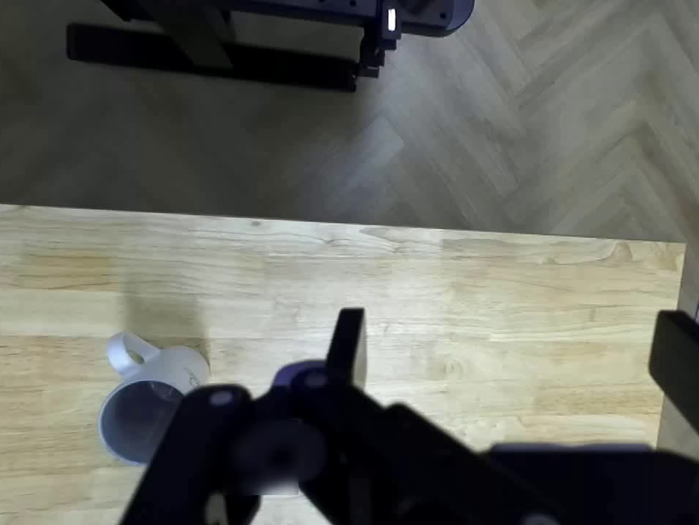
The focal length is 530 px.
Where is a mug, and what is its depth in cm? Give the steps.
Location: (162, 372)
Endpoints: (131, 463), (160, 350)
Size in the image = √((160 − 131)² + (463 − 350)²) = 117 px
Actual size ≈ 11.1 cm
Depth = focal length × actual size ÷ size in the image = 530 × 11.1 ÷ 117 = 50.3 cm
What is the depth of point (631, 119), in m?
1.424
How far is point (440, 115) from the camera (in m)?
1.318
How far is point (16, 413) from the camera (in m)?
0.578
